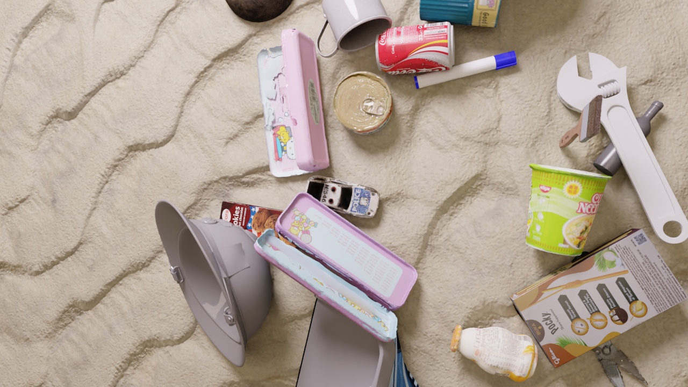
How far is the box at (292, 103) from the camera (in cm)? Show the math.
Edge pixels: (283, 31), (302, 174)
Real span ≈ 21.3 cm
Span in pixels = √((302 − 283)² + (174 − 31)²) = 144 px
Focal length ≈ 490 px
Distance from the camera = focal length × real span / span in pixels = 490 × 21.3 / 144 = 72.5 cm
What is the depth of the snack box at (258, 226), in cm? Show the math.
Edge pixels: (222, 202), (295, 246)
Real span ≈ 12.9 cm
Span in pixels = √((295 − 222)² + (246 − 202)²) = 85 px
Distance from the camera = focal length × real span / span in pixels = 490 × 12.9 / 85 = 74.4 cm
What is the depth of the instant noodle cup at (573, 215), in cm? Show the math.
Edge pixels: (570, 169), (557, 254)
Real span ≈ 11.4 cm
Span in pixels = √((570 − 557)² + (254 − 169)²) = 86 px
Distance from the camera = focal length × real span / span in pixels = 490 × 11.4 / 86 = 65.0 cm
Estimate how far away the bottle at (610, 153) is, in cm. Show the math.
Edge pixels: (660, 101), (600, 171)
Real span ≈ 12.3 cm
Span in pixels = √((660 − 600)² + (171 − 101)²) = 92 px
Distance from the camera = focal length × real span / span in pixels = 490 × 12.3 / 92 = 65.5 cm
